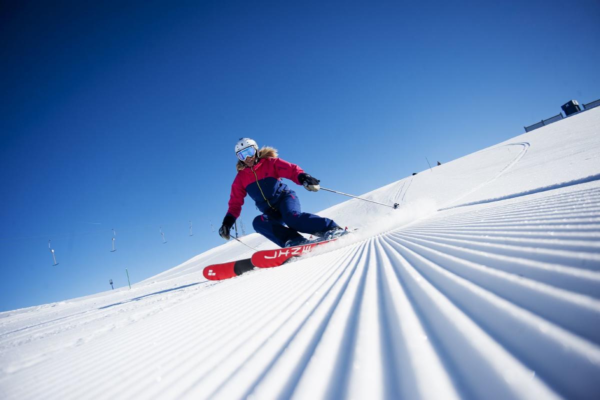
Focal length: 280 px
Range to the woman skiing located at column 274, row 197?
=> 2.717 meters
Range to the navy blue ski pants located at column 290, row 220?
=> 2.580 meters
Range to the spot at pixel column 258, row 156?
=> 2.798 meters
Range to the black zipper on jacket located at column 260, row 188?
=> 2.734 meters
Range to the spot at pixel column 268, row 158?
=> 2.783 meters
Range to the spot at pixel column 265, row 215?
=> 2.840 meters
